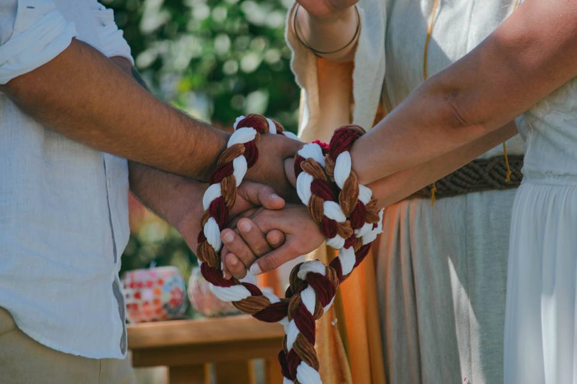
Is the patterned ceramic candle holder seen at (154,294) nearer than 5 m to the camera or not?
yep
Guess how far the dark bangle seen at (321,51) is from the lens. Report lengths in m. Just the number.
1.56
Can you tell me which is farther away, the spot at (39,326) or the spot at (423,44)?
spot at (423,44)
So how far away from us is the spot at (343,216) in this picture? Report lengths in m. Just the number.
1.31
